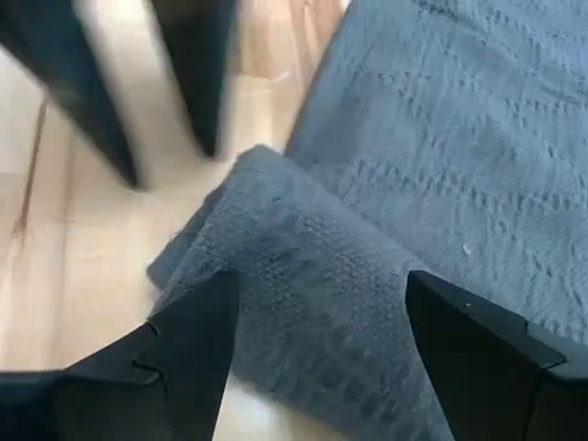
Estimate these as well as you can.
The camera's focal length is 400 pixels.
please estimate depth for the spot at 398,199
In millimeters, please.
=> Estimated at 166 millimeters.
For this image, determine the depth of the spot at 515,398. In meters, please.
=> 0.064 meters from the camera.
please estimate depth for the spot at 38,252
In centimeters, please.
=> 12.6 centimeters or so.
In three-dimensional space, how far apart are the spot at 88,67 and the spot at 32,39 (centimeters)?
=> It comes to 1.5 centimeters.
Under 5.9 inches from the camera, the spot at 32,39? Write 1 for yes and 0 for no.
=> 1
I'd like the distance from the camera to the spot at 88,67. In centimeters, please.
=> About 11.2 centimeters.
